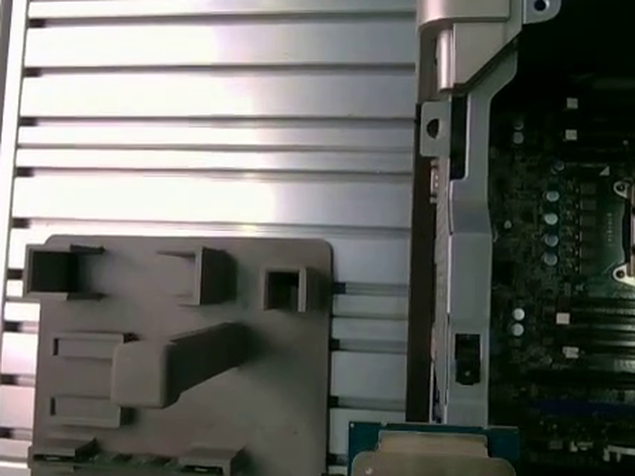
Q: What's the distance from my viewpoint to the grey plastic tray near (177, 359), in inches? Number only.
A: 10.9
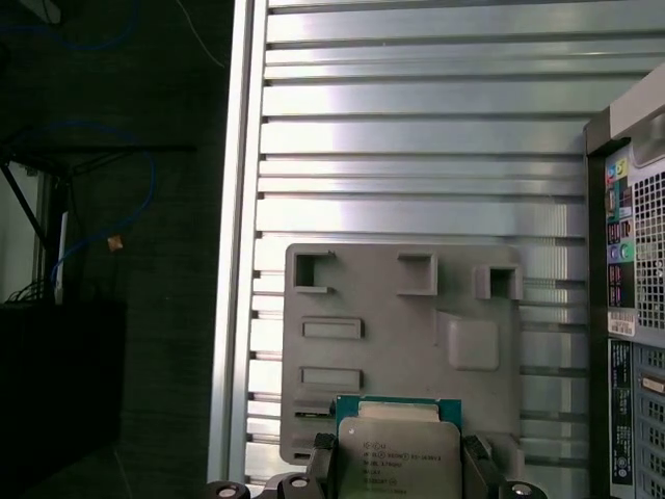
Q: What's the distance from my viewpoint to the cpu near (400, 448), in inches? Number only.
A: 5.0
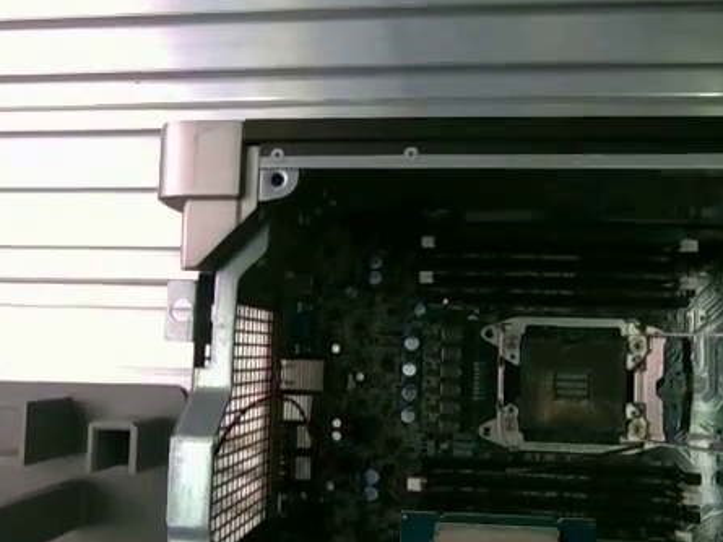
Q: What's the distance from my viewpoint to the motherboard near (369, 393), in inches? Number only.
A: 14.6
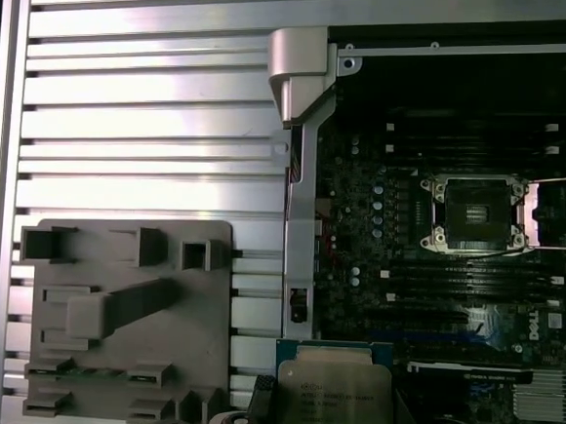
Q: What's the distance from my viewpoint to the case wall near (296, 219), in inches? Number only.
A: 8.9
